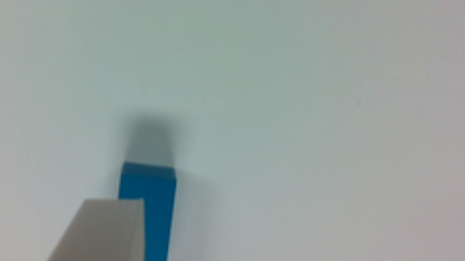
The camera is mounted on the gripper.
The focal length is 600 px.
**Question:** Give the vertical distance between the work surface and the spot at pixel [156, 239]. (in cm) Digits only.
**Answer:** 2.6

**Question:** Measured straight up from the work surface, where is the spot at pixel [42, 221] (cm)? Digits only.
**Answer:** 0.0

